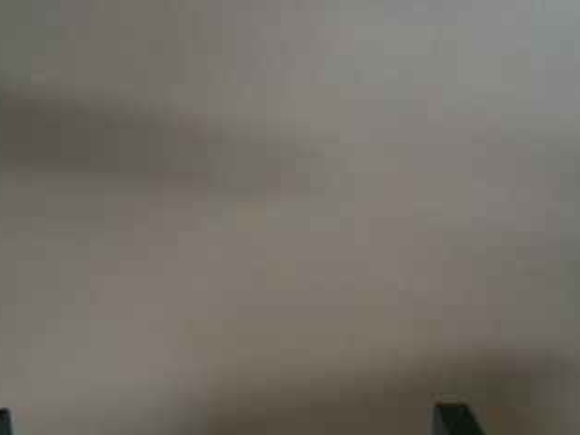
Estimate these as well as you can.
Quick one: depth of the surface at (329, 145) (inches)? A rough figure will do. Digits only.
14

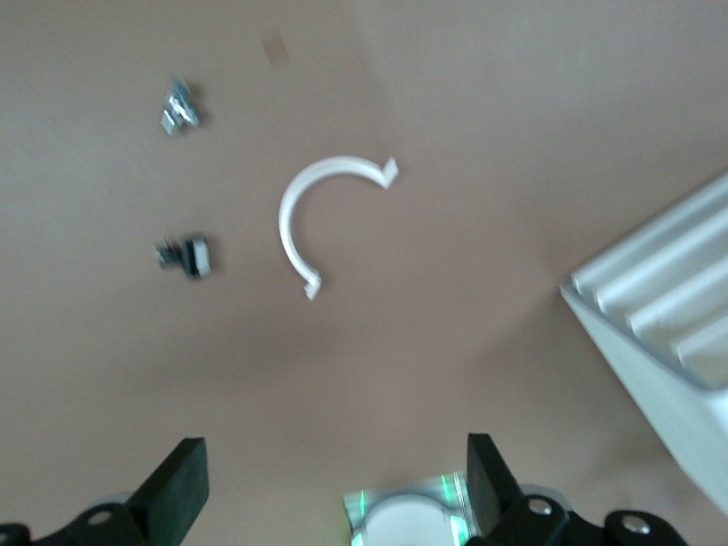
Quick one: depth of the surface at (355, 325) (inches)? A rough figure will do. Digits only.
24

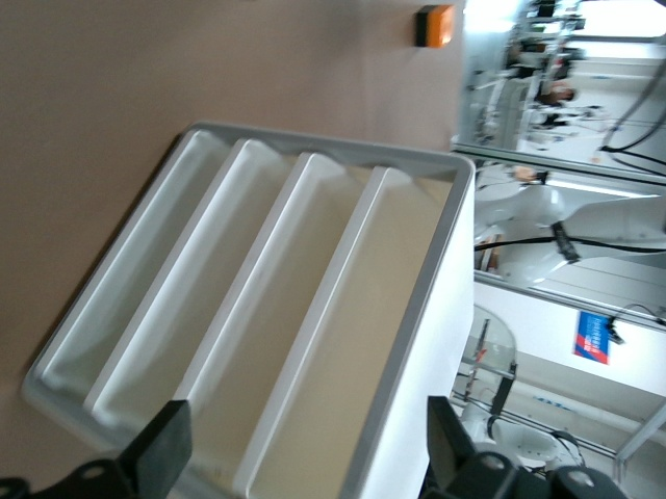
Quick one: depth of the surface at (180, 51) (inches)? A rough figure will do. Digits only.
15

